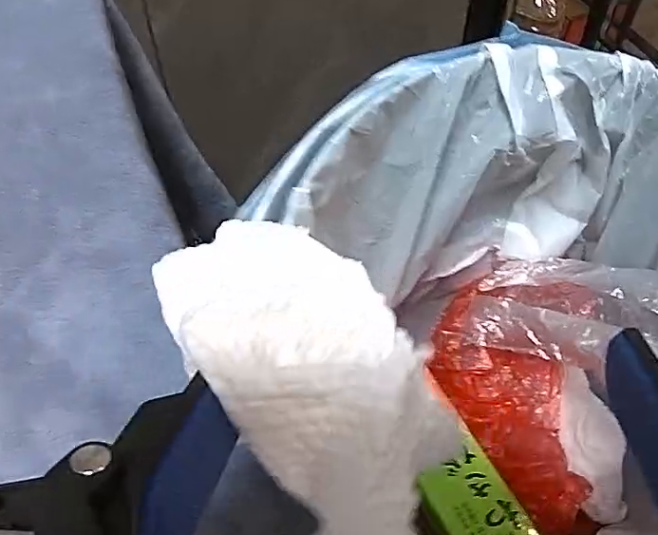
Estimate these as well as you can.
Seen from the camera, which is farther off, the spot at pixel (182, 444) or the spot at pixel (440, 372)?

The spot at pixel (440, 372)

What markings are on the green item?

It has dark, handwritten-looking characters on it.

How far is the crumpled white paper towel at (310, 380) from where the picture was taken?

11.3 centimeters

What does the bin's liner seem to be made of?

Thin plastic

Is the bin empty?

No, there is rubbish inside the bin.

